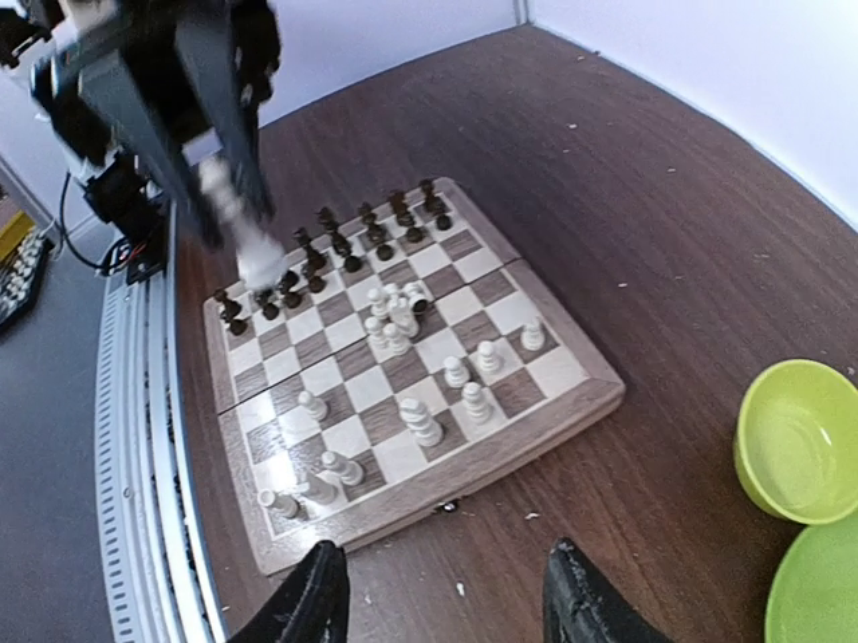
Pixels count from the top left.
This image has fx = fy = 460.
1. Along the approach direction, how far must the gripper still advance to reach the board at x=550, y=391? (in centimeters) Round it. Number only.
20
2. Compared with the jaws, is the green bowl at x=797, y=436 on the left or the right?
right
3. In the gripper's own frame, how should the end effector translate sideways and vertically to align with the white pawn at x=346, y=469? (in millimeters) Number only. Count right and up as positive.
[-60, -114]
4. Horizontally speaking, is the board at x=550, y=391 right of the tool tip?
Yes
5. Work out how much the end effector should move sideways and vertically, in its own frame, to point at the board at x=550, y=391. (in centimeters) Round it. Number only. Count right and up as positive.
[8, -8]
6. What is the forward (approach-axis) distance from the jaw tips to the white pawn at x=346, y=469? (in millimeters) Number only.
154
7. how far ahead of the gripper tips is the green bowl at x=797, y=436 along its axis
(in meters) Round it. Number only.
0.13
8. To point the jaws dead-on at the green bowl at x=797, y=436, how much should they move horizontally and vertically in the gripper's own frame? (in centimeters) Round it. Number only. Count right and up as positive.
[26, -9]
